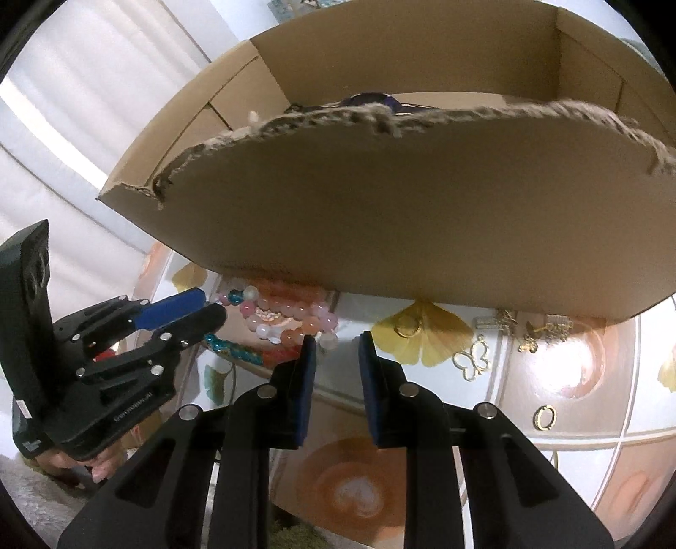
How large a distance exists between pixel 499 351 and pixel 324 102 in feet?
0.917

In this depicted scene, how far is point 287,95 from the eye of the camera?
235 mm

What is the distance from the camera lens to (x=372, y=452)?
108 millimetres

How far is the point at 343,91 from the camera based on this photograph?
0.716 feet

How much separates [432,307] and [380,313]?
2.7 cm

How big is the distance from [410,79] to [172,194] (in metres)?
0.233

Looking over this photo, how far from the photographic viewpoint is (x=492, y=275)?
0.252 feet

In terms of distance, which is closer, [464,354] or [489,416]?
[489,416]

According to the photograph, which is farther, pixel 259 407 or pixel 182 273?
pixel 182 273

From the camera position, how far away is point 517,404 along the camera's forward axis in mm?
91

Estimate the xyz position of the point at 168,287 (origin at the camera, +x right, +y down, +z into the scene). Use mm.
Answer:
(-159, 8, 211)

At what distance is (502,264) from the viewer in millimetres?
68

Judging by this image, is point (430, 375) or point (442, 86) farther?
point (442, 86)

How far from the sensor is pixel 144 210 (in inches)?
3.83

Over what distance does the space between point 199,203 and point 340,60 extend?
21.7 centimetres

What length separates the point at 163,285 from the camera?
216mm

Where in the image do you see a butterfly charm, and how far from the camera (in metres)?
(472,359), 0.109 metres

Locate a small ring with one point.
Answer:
[544, 417]

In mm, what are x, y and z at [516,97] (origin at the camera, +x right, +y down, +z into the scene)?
(170, -171, 153)
